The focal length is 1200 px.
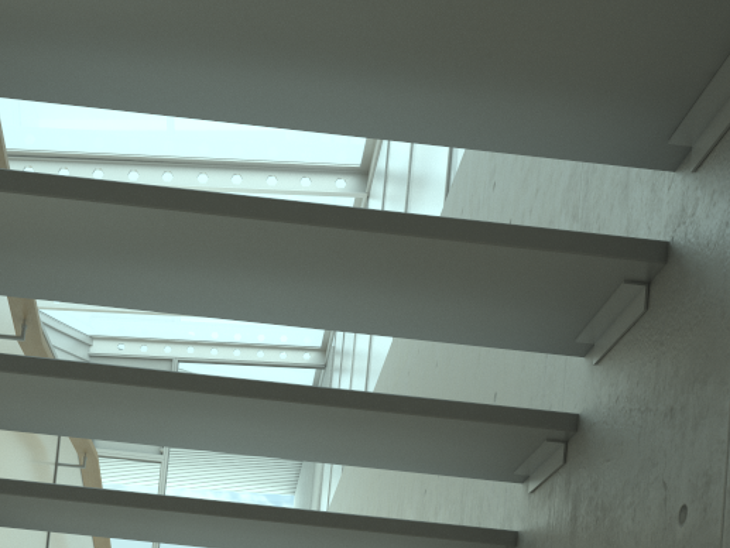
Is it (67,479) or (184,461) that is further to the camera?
(184,461)

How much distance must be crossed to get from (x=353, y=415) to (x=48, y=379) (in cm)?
64

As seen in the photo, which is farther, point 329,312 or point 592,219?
point 592,219

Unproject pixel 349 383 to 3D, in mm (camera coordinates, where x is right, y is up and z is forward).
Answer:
(-127, -928, 10819)

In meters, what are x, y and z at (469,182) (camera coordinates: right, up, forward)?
(0.37, 0.30, 4.71)

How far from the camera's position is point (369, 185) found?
11095 millimetres

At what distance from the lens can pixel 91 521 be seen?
3.10 meters

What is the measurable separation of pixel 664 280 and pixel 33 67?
1.08 meters

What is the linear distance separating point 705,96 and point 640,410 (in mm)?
497

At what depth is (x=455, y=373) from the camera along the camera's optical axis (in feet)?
14.4

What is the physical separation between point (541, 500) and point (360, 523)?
449 mm

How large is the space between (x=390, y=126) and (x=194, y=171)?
30.1ft

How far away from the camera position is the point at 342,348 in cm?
1254

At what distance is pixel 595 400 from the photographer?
2.46m

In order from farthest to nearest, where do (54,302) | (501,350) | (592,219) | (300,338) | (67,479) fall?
(300,338) > (54,302) > (67,479) > (501,350) > (592,219)

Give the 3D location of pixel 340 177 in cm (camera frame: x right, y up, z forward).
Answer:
(-22, 78, 1129)

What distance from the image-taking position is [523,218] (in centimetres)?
354

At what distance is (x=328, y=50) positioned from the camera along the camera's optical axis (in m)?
1.96

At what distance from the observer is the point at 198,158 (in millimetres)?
11117

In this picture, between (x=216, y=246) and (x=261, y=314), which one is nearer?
(x=216, y=246)

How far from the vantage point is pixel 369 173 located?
11.2m

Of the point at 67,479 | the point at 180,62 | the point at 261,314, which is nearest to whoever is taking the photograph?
the point at 180,62

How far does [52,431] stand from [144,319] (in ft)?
40.8
